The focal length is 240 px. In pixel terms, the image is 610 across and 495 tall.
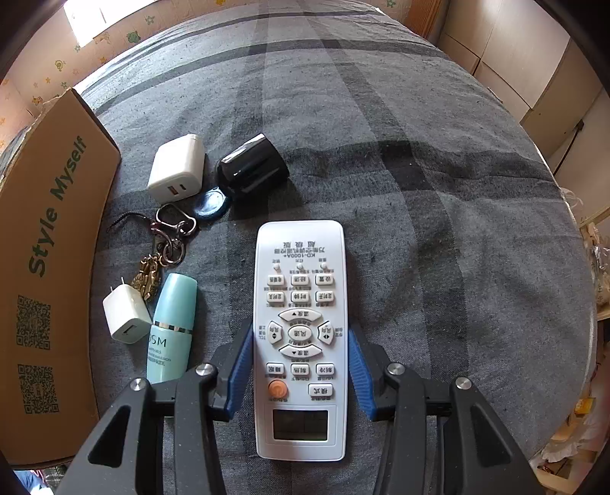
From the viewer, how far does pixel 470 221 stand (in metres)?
0.132

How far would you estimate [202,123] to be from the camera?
0.605 ft

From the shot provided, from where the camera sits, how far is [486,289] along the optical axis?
0.376 ft

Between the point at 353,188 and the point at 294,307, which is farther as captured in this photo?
the point at 353,188

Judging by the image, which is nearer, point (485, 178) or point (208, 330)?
point (208, 330)

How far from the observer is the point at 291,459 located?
0.091 metres

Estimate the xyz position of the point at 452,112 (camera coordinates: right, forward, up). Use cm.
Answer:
(16.6, 17.5, 16.6)

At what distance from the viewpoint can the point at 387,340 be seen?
11.6 cm

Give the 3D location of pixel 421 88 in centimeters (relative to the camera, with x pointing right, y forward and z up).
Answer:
(14.3, 19.2, 20.9)

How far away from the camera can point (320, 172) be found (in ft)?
0.501

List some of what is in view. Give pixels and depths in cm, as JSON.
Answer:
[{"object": "teal bottle", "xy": [171, 327], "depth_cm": 11.3}, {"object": "black adapter", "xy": [251, 171], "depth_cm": 12.9}, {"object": "white remote control", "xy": [300, 304], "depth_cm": 11.3}, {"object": "blue fob", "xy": [211, 205], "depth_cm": 15.1}, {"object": "grey plaid bedcover", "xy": [438, 228], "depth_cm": 13.1}, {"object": "larger white charger", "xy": [177, 165], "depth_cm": 14.4}]

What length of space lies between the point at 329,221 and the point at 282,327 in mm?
61

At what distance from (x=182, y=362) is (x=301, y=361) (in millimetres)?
67

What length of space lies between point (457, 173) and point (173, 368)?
0.797 feet

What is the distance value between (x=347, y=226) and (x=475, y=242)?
0.090 m

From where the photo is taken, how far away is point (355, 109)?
0.175 m

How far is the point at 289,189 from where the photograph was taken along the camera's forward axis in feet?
0.487
